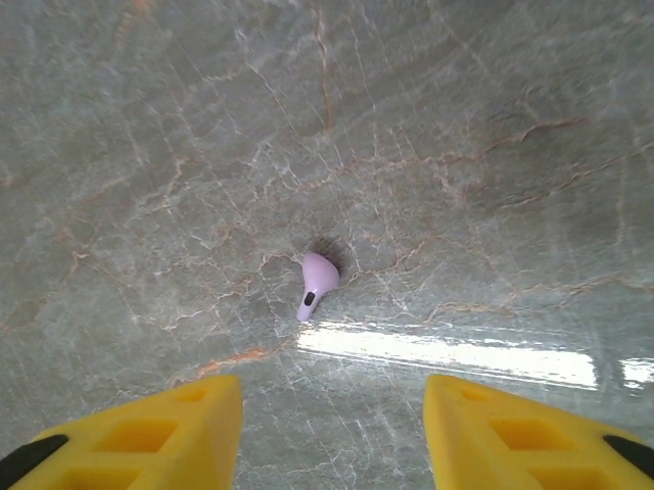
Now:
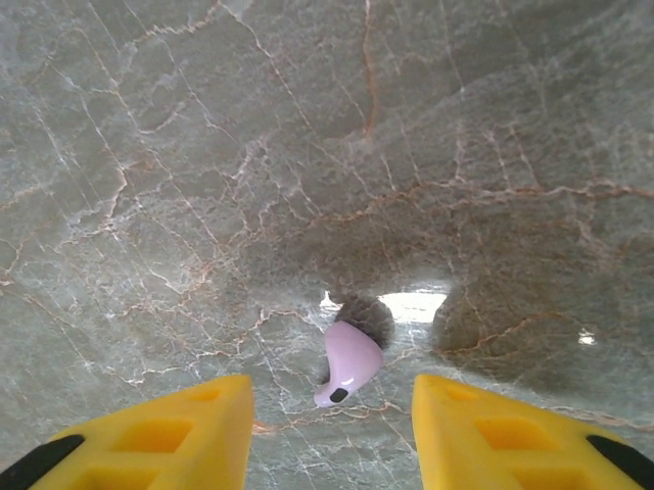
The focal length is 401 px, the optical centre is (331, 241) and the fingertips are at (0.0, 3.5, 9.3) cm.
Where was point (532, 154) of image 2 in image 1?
[412, 140]
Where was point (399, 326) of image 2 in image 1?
[349, 256]
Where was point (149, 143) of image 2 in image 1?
[198, 145]
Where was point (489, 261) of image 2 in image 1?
[397, 206]
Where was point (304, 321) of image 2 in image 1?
[291, 260]
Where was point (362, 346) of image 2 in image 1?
[325, 265]
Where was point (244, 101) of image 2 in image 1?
[257, 117]
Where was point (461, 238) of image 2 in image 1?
[380, 192]
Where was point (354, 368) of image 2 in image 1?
[319, 278]
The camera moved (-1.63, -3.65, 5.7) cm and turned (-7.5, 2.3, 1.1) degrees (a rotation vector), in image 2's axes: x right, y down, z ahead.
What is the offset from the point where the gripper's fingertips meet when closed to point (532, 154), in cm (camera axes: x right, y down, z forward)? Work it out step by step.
Same point in image 1: (412, 140)
Lens distortion: small
Corrected for the turn = (412, 140) rotated by (7.5, -2.3, -1.1) degrees = (396, 81)
Parallax in x = 396 - 532 = -136 px
Pixels from centre = 396 - 331 = 65 px
Depth = (focal length * move right - pixels from centre * move ahead) / parallax = (401 * (-1.63) - 65 * 5.7) / (-136) = (-653.63 - 370.5) / (-136) = -1024.13 / (-136) = 7.5 cm
Right of the camera = (x - centre x) * depth / focal length = (532 - 331) * 7.5 / 401 = 3.8 cm
Down from the camera = (y - centre y) * depth / focal length = (154 - 241) * 7.5 / 401 = -1.6 cm
Offset = (right, down, depth) - fingertips = (3.8, -1.6, 7.5) - (0.0, 3.5, 9.3) = (3.8, -5.1, -1.8) cm
Between the fingers? no
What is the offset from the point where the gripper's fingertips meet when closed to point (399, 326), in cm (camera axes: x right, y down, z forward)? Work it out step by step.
Same point in image 1: (349, 256)
Lens distortion: small
Corrected for the turn = (349, 256) rotated by (7.5, -2.3, -1.1) degrees = (333, 203)
Parallax in y = 203 - 326 = -123 px
Pixels from centre = 203 - 241 = -38 px
Depth = (focal length * move down - pixels from centre * move ahead) / parallax = (401 * (-3.65) - (-38) * 5.7) / (-123) = (-1463.65 - (-216.6)) / (-123) = -1247.05 / (-123) = 10.1 cm
Right of the camera = (x - centre x) * depth / focal length = (399 - 331) * 10.1 / 401 = 1.7 cm
Down from the camera = (y - centre y) * depth / focal length = (326 - 241) * 10.1 / 401 = 2.1 cm
Offset = (right, down, depth) - fingertips = (1.7, 2.1, 10.1) - (0.0, 3.5, 9.3) = (1.7, -1.4, 0.8) cm
Between the fingers? maybe
